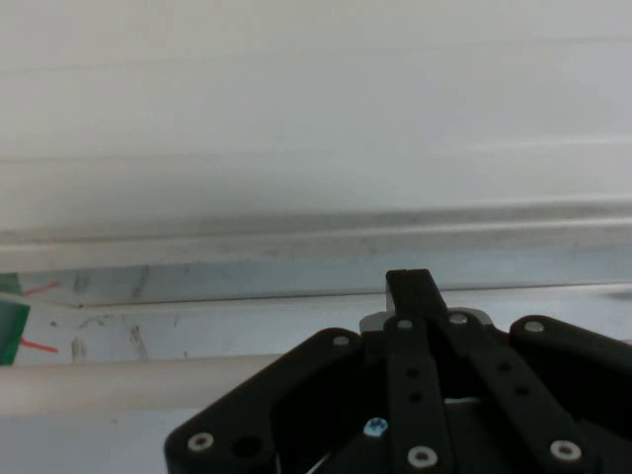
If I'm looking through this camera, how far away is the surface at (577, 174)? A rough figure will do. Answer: Approximately 0.17 m
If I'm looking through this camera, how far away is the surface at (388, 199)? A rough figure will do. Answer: Approximately 0.18 m
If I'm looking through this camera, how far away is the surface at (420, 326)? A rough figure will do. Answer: Approximately 0.14 m
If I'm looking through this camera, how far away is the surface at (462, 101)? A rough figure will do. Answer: Approximately 0.17 m
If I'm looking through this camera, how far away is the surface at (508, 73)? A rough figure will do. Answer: Approximately 0.16 m
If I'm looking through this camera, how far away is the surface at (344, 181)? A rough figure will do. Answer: Approximately 0.18 m
